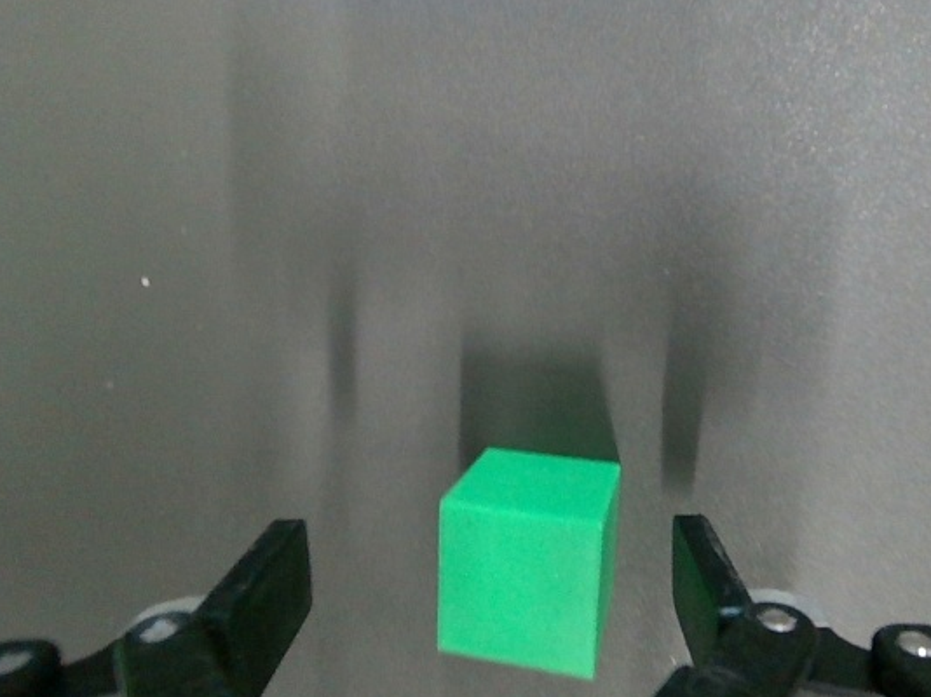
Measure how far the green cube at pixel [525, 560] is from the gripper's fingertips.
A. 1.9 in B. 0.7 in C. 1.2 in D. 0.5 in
C
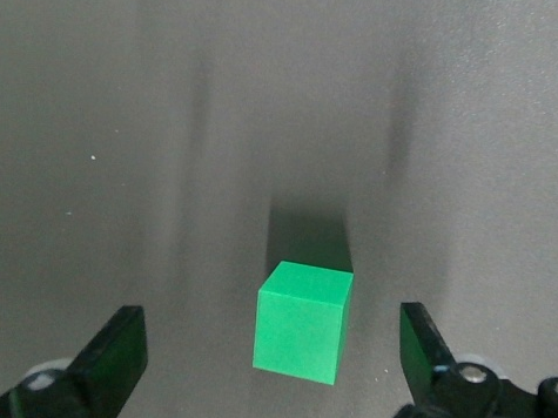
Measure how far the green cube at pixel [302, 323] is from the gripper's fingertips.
0.7 in
